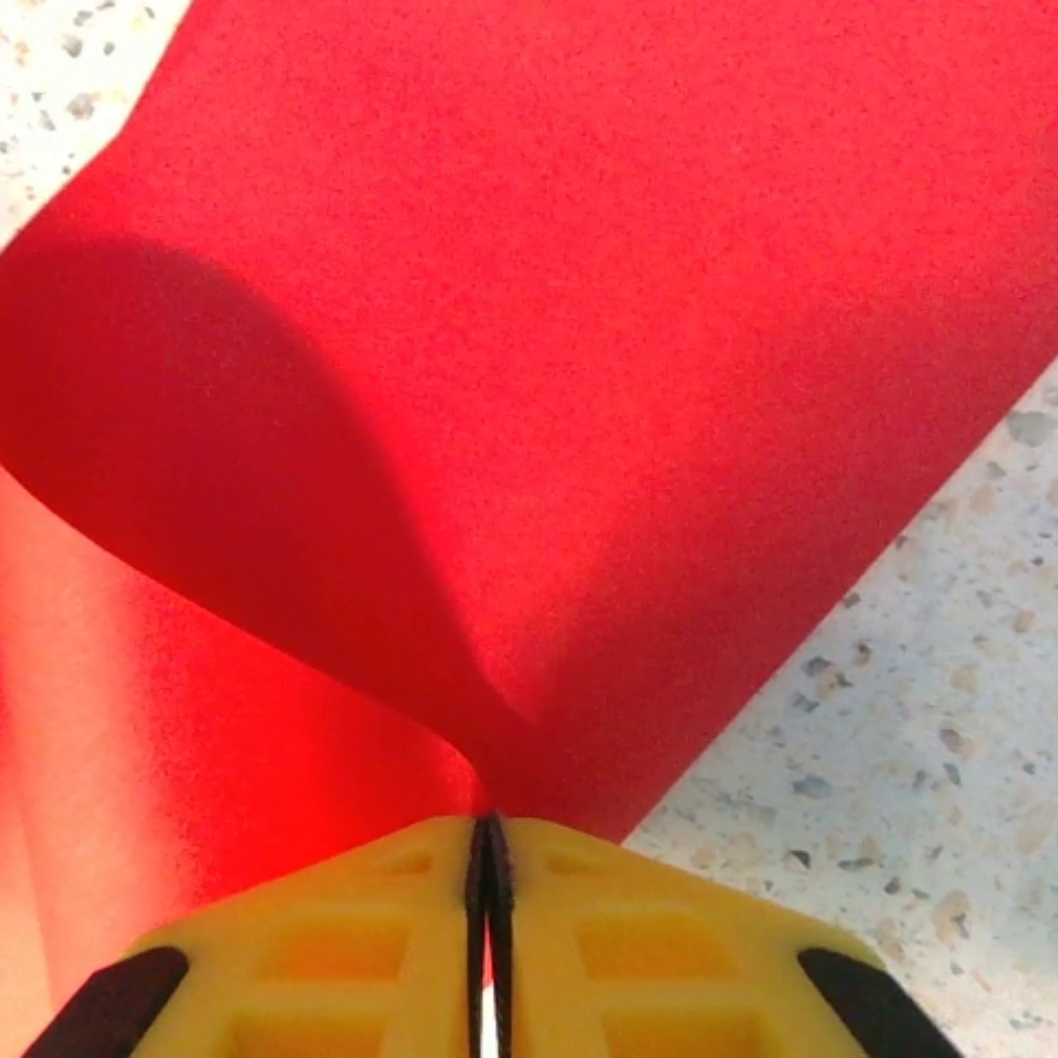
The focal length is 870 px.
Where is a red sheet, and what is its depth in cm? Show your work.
Pixel: (474, 369)
Endpoints: (117, 141), (742, 701)
Size in the image = sqrt((742 - 117)^2 + (701 - 141)^2) = 839 px
Actual size: about 9.8 cm
Depth = focal length * actual size / size in the image = 870 * 9.8 / 839 = 10.2 cm
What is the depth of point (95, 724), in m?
0.101
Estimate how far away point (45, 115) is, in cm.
10.5
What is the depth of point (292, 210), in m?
0.099
